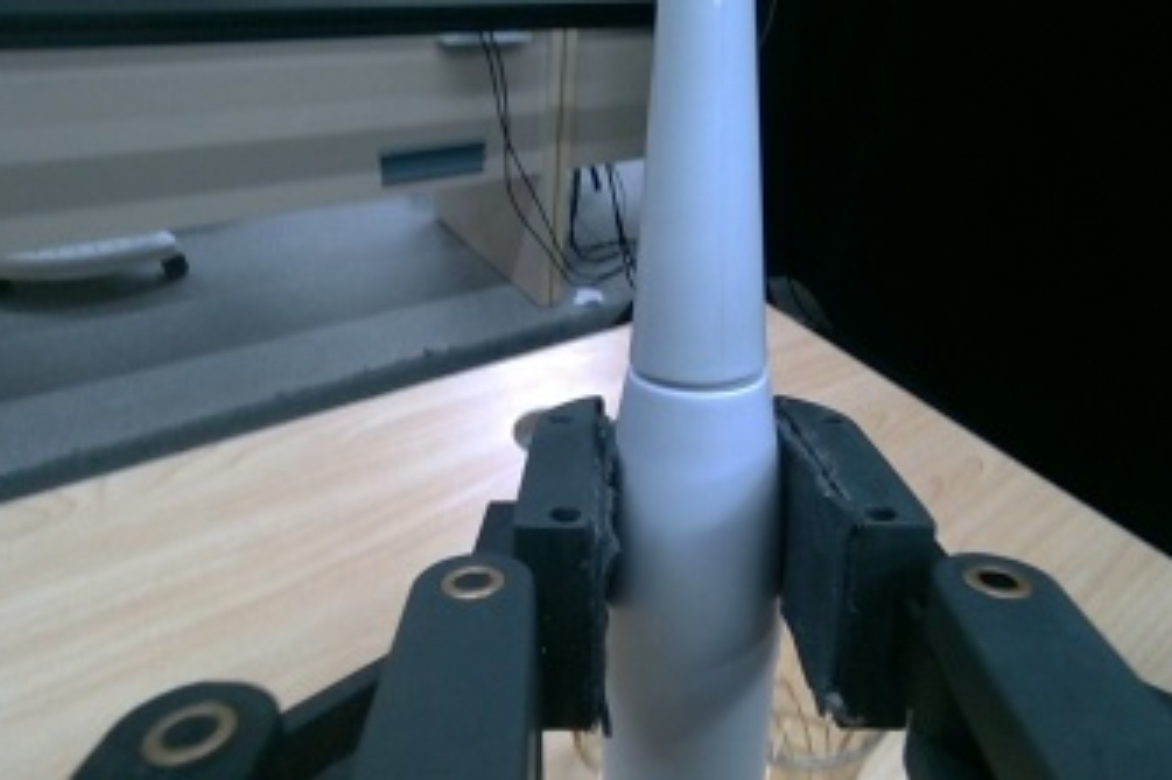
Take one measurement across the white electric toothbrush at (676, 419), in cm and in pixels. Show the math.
True size: about 1.8 cm
Endpoints: (622, 418), (772, 421)
Size in the image = sqrt((772 - 622)^2 + (421 - 418)^2) = 150 px
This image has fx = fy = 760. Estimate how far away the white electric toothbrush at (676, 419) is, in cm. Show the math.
Depth = focal length * true size / size in the image = 760 * 1.8 / 150 = 9.1 cm
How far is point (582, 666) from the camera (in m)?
0.078
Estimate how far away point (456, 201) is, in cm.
202.7
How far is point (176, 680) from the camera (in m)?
0.321
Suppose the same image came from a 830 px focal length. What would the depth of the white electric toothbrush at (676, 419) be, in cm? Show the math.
Depth = focal length * true size / size in the image = 830 * 1.8 / 150 = 10.0 cm
